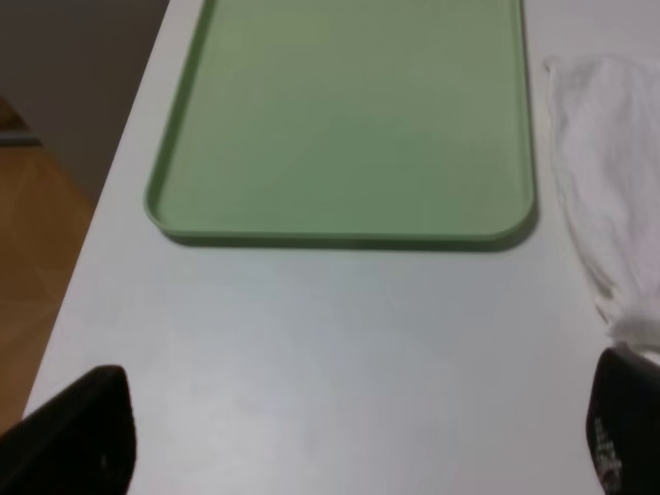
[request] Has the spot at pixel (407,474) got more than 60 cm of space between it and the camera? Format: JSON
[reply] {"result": false}
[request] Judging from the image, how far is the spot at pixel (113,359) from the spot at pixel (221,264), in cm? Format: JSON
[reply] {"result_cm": 8.5}
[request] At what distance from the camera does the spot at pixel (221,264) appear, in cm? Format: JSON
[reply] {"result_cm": 39.9}
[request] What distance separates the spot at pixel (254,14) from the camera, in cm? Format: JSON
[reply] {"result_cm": 51.6}
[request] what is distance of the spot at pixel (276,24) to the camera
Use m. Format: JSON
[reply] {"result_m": 0.507}
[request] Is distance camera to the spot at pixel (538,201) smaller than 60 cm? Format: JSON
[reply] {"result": true}
